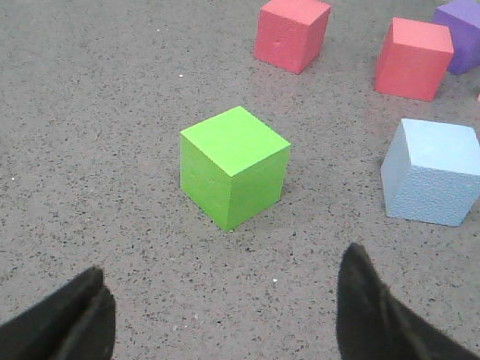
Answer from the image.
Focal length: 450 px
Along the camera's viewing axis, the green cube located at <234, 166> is 0.316 m out.
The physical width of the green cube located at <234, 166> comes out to 0.091 m.
